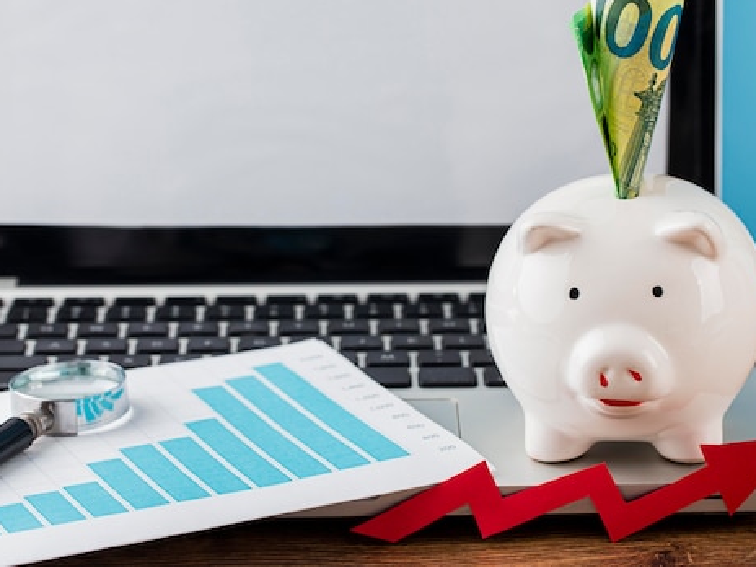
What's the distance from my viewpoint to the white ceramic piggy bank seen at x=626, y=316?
Approximately 0.724 metres.
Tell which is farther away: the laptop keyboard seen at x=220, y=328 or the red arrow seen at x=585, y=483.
That would be the laptop keyboard.
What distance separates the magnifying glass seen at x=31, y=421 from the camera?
Maybe 0.767 metres.
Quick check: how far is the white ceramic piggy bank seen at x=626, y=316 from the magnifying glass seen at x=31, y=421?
I'd say 0.221 metres.
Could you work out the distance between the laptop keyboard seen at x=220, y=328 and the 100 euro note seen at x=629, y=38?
They're about 0.269 metres apart.
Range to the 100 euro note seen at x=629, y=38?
That's 0.733 metres.
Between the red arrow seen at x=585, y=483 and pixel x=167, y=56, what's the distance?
It's about 0.339 metres.
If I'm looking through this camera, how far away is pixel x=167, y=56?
Approximately 0.977 metres.
